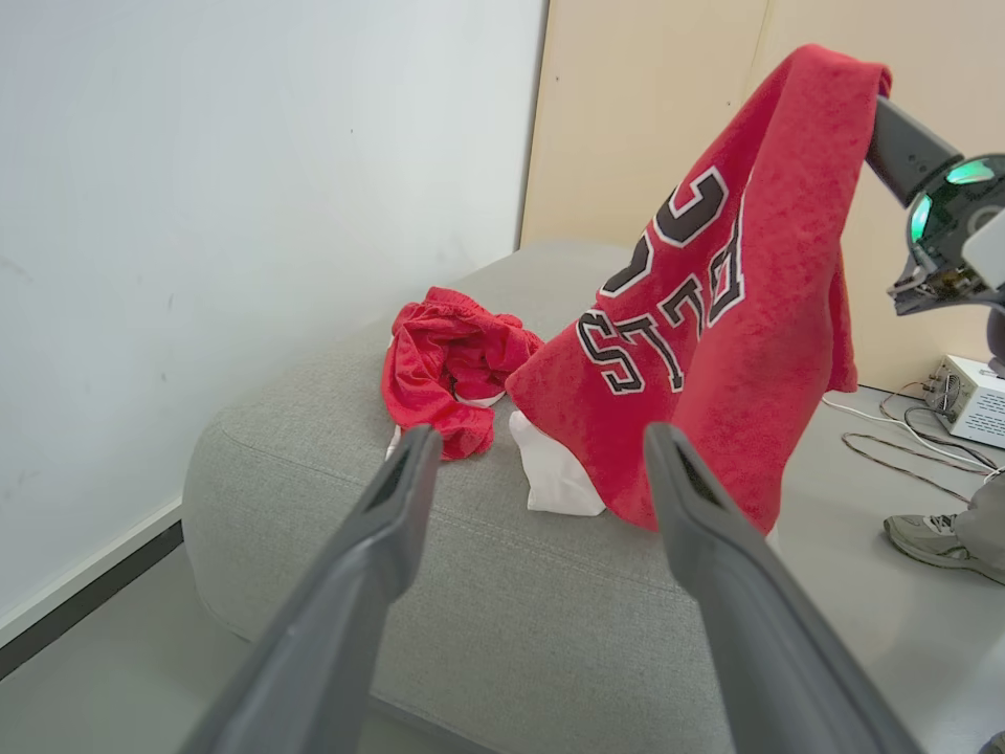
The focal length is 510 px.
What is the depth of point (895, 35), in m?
1.102
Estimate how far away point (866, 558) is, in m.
0.915
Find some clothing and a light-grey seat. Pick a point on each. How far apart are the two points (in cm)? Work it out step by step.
Clothing: pixel (461, 347), depth ~ 47.8 cm
Light-grey seat: pixel (544, 656), depth ~ 39.0 cm
Offset in the image plane ~ 25.9 cm
Depth offset = 47.8 - 39.0 = 8.8 cm
Distance = sqrt(offset in the image plane**2 + depth offset**2) = sqrt(25.9**2 + 8.8**2) = 27.4 cm
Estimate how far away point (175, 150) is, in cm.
57.7
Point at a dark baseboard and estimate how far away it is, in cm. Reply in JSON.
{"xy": [126, 569], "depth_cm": 65.8}
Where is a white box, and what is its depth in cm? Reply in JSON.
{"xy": [986, 417], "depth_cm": 132.4}
